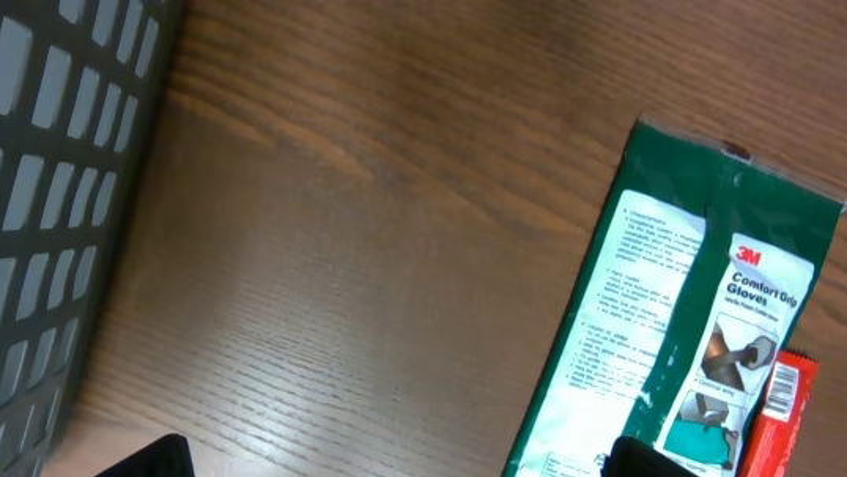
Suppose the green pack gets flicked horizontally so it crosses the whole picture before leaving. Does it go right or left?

Left

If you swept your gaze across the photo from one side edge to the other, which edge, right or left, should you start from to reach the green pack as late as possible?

Left

